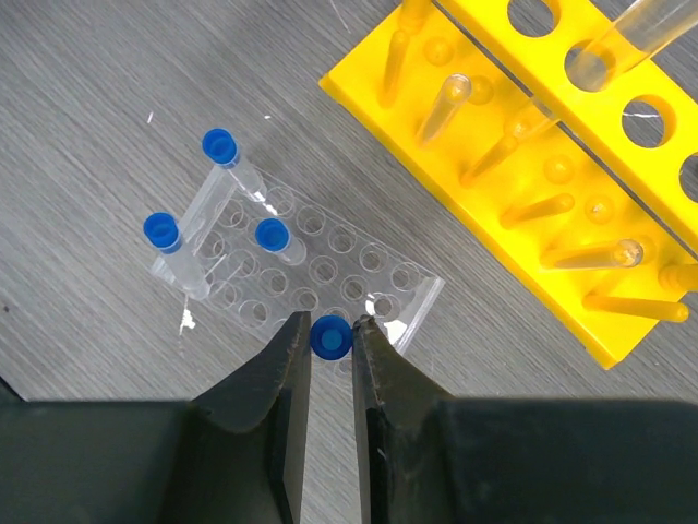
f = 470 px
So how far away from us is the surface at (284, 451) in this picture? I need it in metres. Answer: 0.073 m
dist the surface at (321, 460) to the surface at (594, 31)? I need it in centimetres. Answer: 24.9 cm
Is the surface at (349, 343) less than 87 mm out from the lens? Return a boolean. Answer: false
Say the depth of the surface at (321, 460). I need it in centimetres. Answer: 26.8 cm
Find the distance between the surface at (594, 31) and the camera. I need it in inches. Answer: 7.5 in
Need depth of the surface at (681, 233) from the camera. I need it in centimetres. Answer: 19.4 cm
